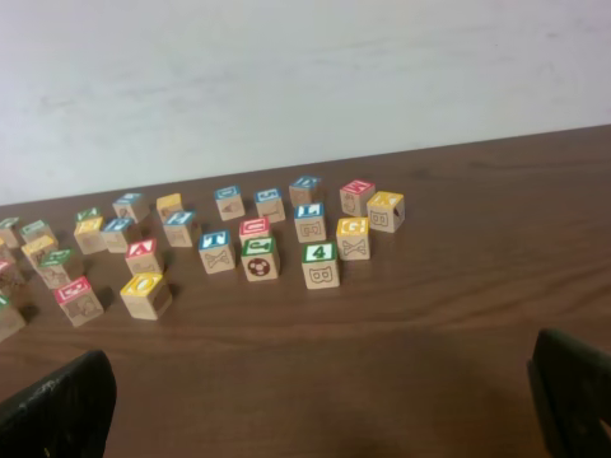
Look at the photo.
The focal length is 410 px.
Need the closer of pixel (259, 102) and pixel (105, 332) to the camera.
pixel (105, 332)
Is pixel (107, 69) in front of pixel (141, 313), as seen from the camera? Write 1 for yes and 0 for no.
0
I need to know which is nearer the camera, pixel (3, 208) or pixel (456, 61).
pixel (456, 61)
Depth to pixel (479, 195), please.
~0.469m
